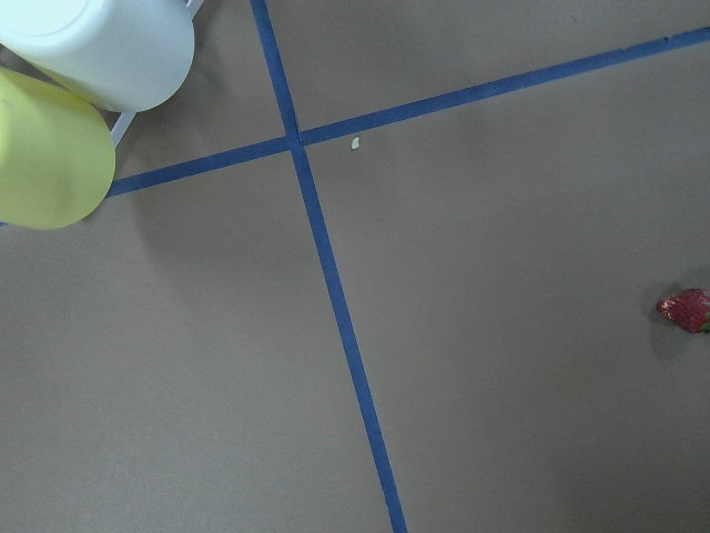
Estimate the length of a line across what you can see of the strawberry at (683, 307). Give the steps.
Physical size: about 2.6 cm
Edge pixels: (683, 290), (683, 329)
Apparent size = 329 - 290 = 39 px
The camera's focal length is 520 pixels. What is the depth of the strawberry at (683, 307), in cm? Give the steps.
Distance from the camera = focal length * physical size / apparent size = 520 * 2.6 / 39 = 34.7 cm
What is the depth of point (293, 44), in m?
0.341
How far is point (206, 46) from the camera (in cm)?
33.9
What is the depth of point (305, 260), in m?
0.349
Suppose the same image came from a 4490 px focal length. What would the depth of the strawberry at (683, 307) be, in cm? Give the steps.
Distance from the camera = focal length * physical size / apparent size = 4490 * 2.6 / 39 = 299.3 cm
